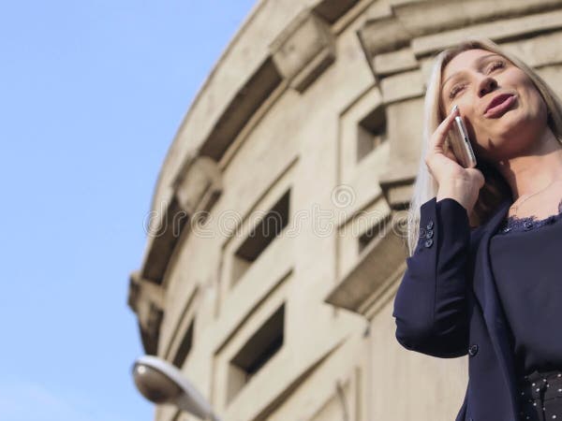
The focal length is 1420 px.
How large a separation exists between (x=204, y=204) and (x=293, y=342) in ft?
17.1

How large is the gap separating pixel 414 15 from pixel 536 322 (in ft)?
19.4

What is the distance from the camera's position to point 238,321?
67.7 ft

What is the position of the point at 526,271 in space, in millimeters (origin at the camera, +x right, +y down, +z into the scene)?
(752, 188, 4342)

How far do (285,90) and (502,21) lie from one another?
11.9 metres

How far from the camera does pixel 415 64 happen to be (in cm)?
981

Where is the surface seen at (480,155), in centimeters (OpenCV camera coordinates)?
(71, -20, 506)

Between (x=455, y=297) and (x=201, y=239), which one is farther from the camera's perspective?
(x=201, y=239)

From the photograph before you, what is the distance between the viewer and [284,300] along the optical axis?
63.4ft

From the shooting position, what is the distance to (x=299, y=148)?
20.6m

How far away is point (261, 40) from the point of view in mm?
21407

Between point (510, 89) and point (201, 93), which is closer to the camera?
point (510, 89)

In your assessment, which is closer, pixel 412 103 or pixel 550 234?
pixel 550 234

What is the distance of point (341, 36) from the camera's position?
2048cm

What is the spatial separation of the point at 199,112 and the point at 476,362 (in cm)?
1894

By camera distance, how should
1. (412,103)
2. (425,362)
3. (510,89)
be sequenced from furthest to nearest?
(412,103) > (425,362) > (510,89)

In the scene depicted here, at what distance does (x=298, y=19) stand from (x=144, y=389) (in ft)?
31.7

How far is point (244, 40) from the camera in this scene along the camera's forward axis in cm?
2185

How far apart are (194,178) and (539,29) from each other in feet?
45.4

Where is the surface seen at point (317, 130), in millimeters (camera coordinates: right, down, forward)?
(526, -1138, 20171)

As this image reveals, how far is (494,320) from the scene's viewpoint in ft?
14.0

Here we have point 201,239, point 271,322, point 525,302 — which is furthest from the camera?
point 201,239

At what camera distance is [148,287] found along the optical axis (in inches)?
1028
